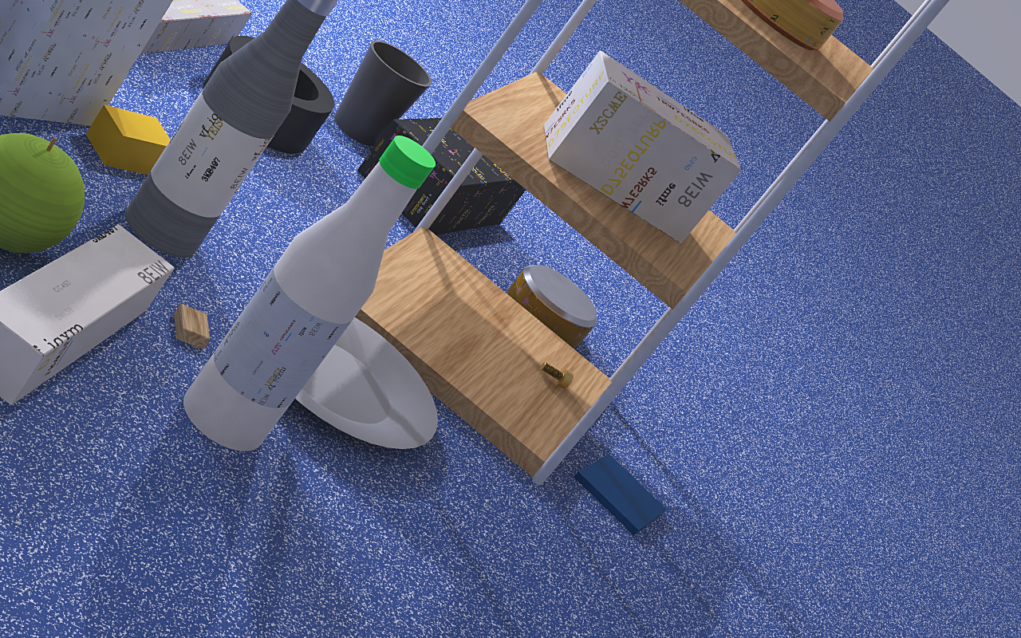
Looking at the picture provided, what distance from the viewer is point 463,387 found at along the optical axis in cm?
128.2

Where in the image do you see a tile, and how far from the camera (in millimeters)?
[620,494], 1330 millimeters

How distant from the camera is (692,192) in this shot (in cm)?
126.1

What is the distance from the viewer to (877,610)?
1.482 m

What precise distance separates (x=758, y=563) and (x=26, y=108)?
2.337ft

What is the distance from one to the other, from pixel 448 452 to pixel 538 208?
23.05 inches

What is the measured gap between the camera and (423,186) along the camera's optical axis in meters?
1.507

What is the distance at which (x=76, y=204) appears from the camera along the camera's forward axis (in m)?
1.057

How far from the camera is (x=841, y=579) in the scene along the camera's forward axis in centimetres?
148.7

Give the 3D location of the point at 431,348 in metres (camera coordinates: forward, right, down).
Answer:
(1.300, -0.064, 0.024)

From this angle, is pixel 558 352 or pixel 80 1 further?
pixel 558 352

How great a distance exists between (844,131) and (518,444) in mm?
2057

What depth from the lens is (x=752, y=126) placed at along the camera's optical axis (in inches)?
106.65

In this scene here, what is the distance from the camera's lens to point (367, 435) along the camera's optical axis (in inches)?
44.98

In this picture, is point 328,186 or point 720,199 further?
point 720,199

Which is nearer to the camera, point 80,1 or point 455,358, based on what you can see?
point 80,1

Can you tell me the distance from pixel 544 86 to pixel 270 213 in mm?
258

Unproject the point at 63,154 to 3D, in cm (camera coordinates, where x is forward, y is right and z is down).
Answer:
(106.2, -29.3, -10.8)

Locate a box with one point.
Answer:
(640, 147)
